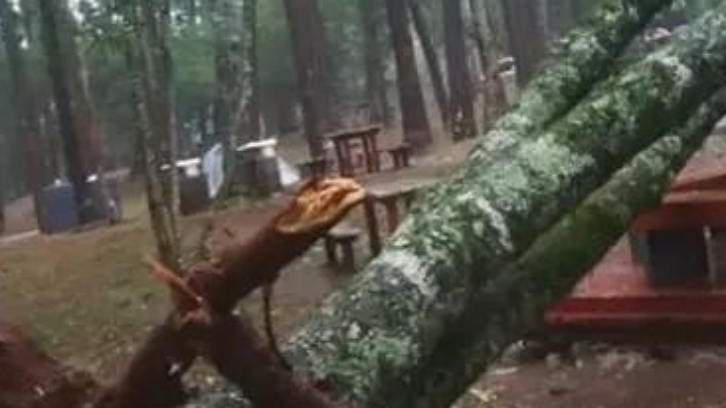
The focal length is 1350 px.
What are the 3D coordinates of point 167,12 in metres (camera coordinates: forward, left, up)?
(11.98, 1.71, 1.67)

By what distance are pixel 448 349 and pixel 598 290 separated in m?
2.18

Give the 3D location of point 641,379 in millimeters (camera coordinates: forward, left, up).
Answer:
(5841, -1217, -764)

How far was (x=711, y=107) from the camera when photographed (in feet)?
19.4

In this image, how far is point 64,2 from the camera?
18.4 meters

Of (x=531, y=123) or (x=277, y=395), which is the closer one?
(x=277, y=395)

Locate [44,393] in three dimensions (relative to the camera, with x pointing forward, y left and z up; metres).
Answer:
(2.59, 0.61, -0.36)

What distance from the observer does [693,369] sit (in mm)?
5814

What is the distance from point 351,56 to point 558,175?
33.2 m

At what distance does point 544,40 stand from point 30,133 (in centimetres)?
1084

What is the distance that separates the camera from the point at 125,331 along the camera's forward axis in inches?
362

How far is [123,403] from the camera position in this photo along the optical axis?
251 cm

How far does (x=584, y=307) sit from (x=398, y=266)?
254cm

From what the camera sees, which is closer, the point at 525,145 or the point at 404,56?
the point at 525,145

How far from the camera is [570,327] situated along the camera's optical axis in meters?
6.45

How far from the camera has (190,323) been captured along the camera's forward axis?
7.50 feet

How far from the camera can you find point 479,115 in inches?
924

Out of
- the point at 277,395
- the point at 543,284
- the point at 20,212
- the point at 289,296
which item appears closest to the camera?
the point at 277,395

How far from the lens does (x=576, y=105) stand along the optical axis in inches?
206

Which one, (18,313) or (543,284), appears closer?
(543,284)

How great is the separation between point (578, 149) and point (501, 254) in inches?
26.2

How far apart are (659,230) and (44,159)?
25.0m

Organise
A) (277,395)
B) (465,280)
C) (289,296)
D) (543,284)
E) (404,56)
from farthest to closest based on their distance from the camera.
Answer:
(404,56)
(289,296)
(543,284)
(465,280)
(277,395)
